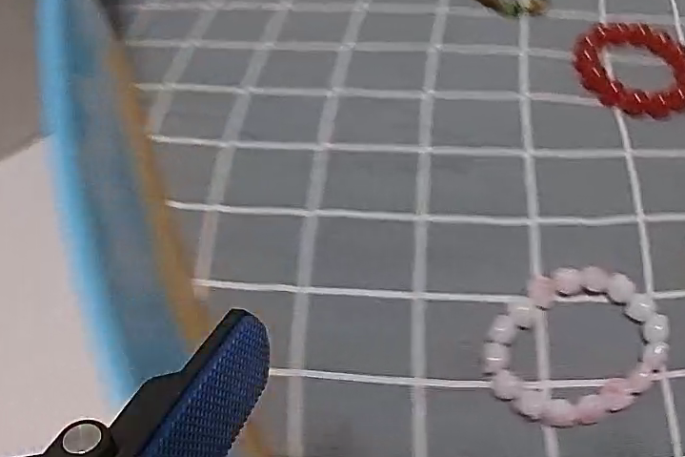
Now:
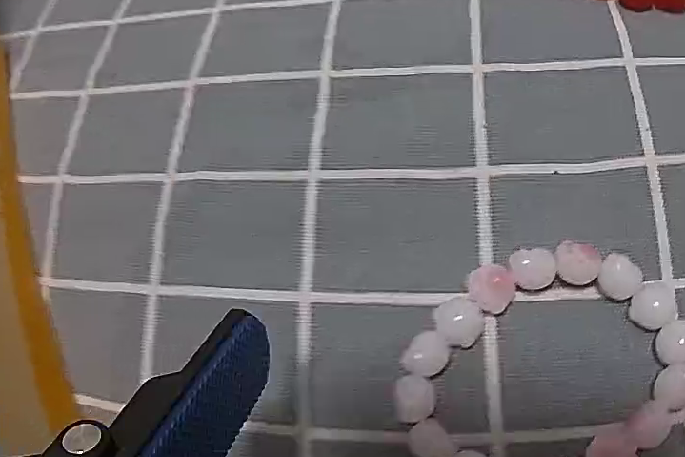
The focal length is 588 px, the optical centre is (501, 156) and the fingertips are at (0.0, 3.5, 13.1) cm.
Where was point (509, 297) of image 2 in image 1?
[552, 298]
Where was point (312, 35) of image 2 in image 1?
[410, 121]
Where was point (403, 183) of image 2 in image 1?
[481, 226]
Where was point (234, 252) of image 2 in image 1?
[364, 265]
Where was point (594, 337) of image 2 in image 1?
[604, 324]
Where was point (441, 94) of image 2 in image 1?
[504, 169]
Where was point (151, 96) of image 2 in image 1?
[286, 153]
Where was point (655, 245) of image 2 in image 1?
[642, 270]
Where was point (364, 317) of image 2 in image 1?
[458, 308]
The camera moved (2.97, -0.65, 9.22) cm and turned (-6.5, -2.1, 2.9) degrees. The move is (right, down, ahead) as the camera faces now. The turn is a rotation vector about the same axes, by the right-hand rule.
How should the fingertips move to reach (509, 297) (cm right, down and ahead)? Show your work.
Match in image 1: (552, 298)
Lens distortion: small
With the camera's turn undone = (552, 298) rotated by (6.5, 2.1, -2.9) degrees = (578, 226)
Shift in y = 226 − 297 = -71 px
Pixels from centre = 226 − 156 = 70 px
Depth = (focal length × move down − pixels from centre × move ahead) / shift = (588 × (-0.65) − 70 × 9.22) / (-71) = (-382.2 − 645.4) / (-71) = -1027.6 / (-71) = 14.5 cm
Right of the camera = (x − centre x) × depth / focal length = (509 − 501) × 14.5 / 588 = 0.2 cm
Down from the camera = (y − centre y) × depth / focal length = (297 − 156) × 14.5 / 588 = 3.5 cm
From the fingertips = (right, down, depth) − fingertips = (0.2, 3.5, 14.5) − (0.0, 3.5, 13.1) = (0.2, 0.0, 1.4) cm
Between the fingers? maybe
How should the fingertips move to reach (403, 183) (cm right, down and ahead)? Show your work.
Match in image 1: (481, 226)
Lens distortion: small
With the camera's turn undone = (481, 226) rotated by (6.5, 2.1, -2.9) degrees = (504, 159)
Shift in x = 504 − 403 = 101 px
Pixels from centre = 504 − 501 = 3 px
Depth = (focal length × move right − pixels from centre × move ahead) / shift = (588 × 2.97 − 3 × 9.22) / 101 = (1746.36 − 27.66) / 101 = 1718.7 / 101 = 17.0 cm
Right of the camera = (x − centre x) × depth / focal length = (403 − 501) × 17.0 / 588 = -2.8 cm
Down from the camera = (y − centre y) × depth / focal length = (183 − 156) × 17.0 / 588 = 0.8 cm
From the fingertips = (right, down, depth) − fingertips = (-2.8, 0.8, 17.0) − (0.0, 3.5, 13.1) = (-2.8, -2.7, 3.9) cm
Between the fingers? no
